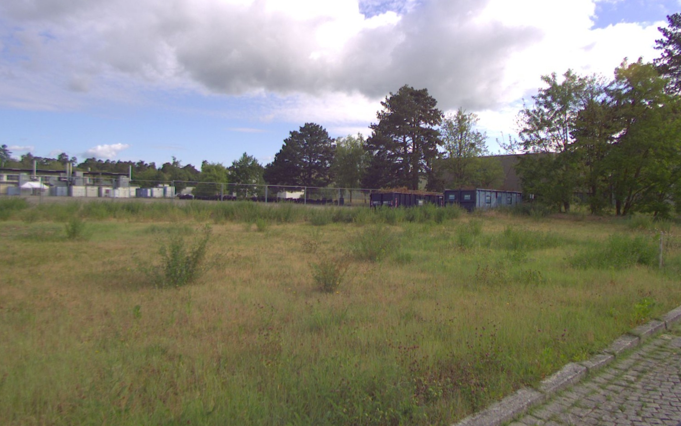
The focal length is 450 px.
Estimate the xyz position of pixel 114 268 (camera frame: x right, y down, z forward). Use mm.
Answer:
(-4212, 996, 8391)

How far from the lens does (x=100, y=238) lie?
1289cm

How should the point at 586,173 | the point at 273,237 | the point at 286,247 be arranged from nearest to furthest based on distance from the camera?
the point at 286,247, the point at 273,237, the point at 586,173

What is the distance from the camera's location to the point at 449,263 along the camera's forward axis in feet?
30.0

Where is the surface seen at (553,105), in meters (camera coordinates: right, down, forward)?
(14.66, -7.11, 31.20)

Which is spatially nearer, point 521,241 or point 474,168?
point 521,241

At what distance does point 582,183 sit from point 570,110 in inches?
195

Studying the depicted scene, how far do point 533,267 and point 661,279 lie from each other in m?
1.99

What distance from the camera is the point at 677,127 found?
1010 inches

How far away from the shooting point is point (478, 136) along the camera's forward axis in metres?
65.1

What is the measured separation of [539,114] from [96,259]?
32533 mm

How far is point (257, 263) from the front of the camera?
901 centimetres

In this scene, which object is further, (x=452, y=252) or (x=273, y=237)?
(x=273, y=237)

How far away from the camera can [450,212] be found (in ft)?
80.8

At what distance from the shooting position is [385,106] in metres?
73.1

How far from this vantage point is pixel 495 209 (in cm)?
2766

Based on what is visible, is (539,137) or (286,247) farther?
(539,137)

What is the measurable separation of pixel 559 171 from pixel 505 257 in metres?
25.4

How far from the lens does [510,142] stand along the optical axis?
32684 millimetres

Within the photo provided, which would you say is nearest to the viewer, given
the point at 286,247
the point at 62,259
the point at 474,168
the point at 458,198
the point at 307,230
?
the point at 62,259

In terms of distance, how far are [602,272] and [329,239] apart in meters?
7.51

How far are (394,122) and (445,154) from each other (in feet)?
31.3

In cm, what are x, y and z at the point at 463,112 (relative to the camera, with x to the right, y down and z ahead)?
(1894, -1485, 6948)
